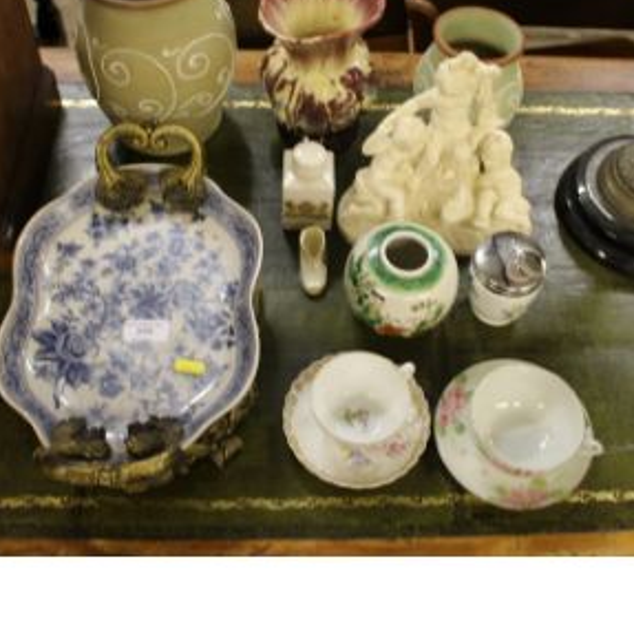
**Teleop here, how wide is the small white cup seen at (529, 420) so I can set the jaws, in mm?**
Approx. 92 mm

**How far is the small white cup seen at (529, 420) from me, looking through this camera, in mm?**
Approx. 1128 mm

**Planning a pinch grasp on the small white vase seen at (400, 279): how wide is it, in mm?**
Approx. 98 mm

